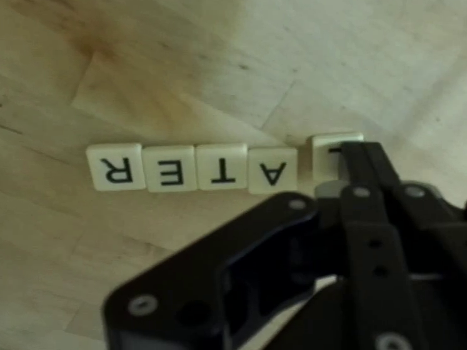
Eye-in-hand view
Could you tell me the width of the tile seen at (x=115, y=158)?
About 1.8 cm across.
